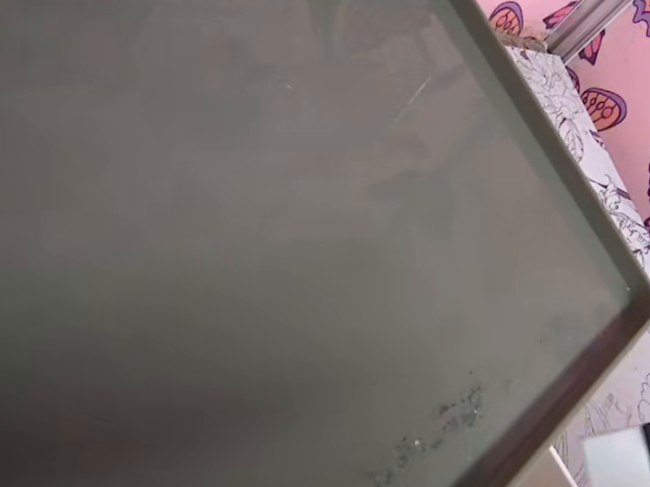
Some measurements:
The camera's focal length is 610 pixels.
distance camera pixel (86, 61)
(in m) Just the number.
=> 0.144
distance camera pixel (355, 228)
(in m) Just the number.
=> 0.155
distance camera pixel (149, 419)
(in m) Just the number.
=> 0.119
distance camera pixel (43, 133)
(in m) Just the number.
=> 0.134
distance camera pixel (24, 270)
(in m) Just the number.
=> 0.122
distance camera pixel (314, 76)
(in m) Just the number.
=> 0.172
